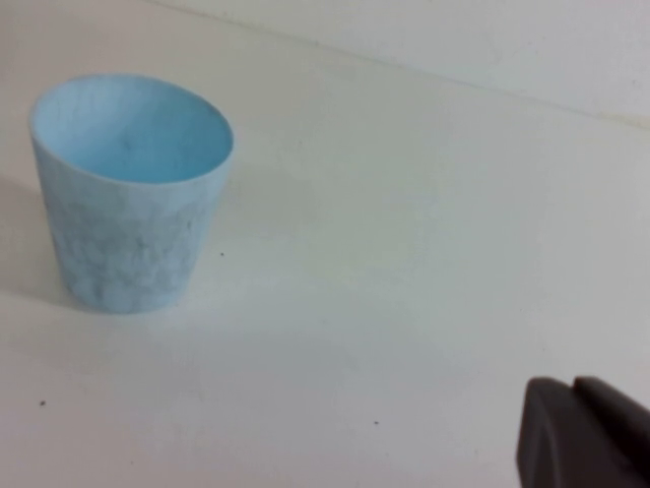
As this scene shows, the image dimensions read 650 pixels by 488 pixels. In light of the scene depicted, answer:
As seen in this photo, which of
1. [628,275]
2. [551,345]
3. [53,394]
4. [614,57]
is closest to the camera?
[53,394]

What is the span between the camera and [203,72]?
463 millimetres

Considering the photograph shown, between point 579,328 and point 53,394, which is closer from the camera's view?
point 53,394

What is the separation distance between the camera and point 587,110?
0.622 m

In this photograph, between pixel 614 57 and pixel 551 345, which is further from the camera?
pixel 614 57

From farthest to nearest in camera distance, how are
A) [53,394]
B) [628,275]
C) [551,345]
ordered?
1. [628,275]
2. [551,345]
3. [53,394]

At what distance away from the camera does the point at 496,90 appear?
597mm

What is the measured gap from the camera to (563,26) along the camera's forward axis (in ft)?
1.838

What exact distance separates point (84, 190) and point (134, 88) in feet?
0.211

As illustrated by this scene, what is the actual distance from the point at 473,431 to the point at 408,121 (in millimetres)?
284

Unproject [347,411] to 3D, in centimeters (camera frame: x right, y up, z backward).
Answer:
(1.1, -7.0, -28.0)

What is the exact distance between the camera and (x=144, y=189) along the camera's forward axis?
0.226 meters

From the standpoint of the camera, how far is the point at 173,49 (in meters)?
0.474

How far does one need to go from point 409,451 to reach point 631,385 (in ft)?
0.506

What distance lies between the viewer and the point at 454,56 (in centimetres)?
57.9

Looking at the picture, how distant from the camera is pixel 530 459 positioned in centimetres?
11.1

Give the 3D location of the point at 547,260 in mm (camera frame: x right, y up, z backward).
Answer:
(151, -2, -415)

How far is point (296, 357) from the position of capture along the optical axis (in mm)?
294

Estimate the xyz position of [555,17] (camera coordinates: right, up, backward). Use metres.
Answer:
(0.206, 0.213, -0.554)

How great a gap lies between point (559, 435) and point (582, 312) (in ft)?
1.041

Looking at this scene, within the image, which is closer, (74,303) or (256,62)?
(74,303)

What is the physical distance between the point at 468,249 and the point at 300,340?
0.149 meters

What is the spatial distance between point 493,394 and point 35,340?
0.709 ft
